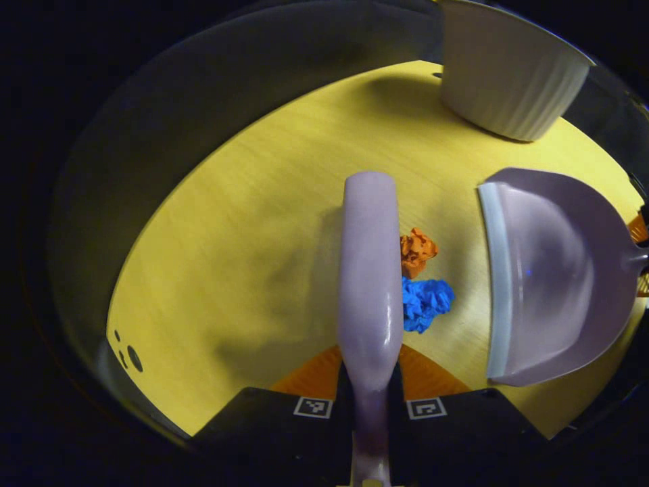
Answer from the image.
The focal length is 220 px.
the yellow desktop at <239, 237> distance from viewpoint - 22.0 cm
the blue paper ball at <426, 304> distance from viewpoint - 13.0 cm
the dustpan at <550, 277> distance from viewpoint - 13.0 cm
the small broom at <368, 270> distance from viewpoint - 11.0 cm
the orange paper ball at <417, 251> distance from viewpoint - 13.5 cm
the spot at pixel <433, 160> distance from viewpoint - 20.8 cm
